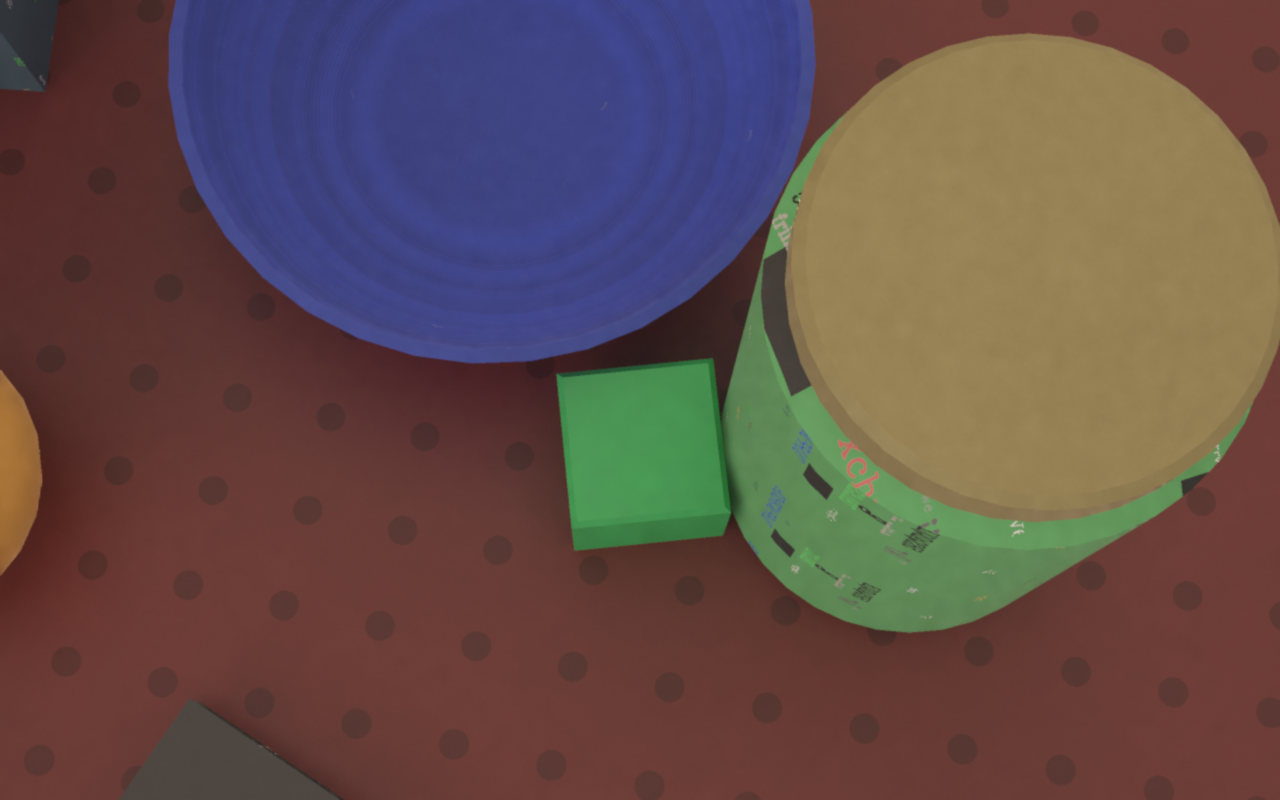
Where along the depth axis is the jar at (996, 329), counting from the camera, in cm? 30.2
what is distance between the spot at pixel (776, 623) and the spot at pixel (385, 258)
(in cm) 12.4
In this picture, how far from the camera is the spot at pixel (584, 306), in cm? 44.2
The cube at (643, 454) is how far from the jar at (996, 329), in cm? 13.0
